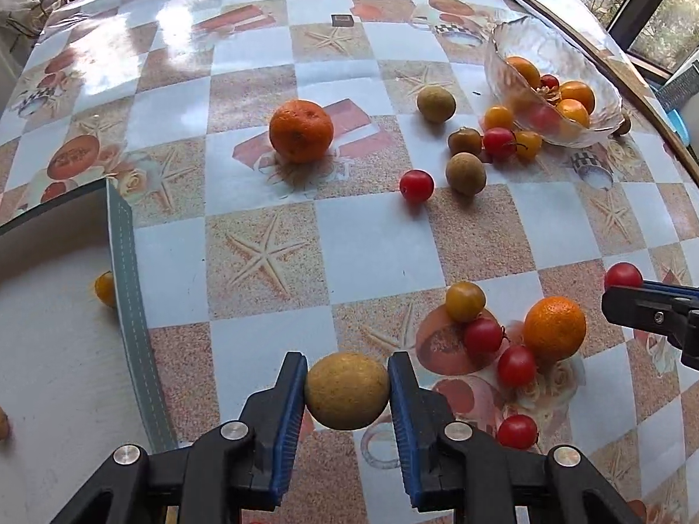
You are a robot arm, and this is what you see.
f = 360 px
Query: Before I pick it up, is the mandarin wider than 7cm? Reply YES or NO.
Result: NO.
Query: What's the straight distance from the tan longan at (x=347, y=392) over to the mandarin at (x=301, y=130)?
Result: Around 14.5cm.
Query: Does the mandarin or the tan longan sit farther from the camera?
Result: The mandarin.
